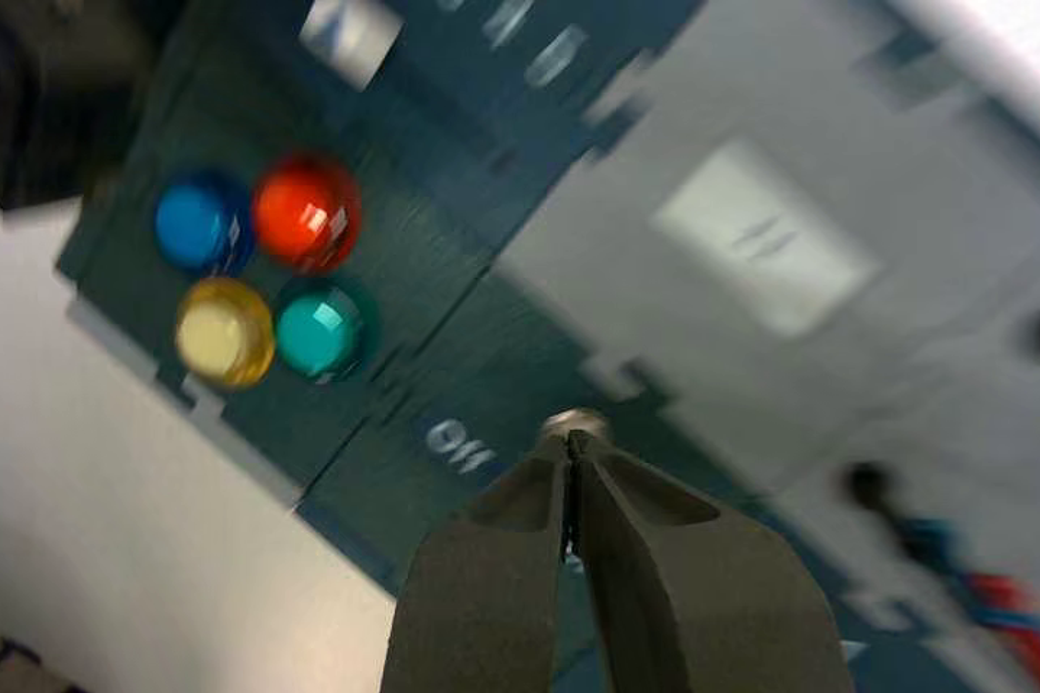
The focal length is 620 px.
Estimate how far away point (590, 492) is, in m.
0.11
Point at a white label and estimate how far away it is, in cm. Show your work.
Position in the image: (741, 216)
Edge pixels: (692, 175), (836, 307)
Size in the image = sqrt((836 - 692)**2 + (307 - 175)**2) = 195 px
Physical size ~ 4.8 cm
Depth = focal length * physical size / size in the image = 620 * 4.8 / 195 = 15.3 cm
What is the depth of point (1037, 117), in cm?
13.3
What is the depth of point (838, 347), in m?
0.15
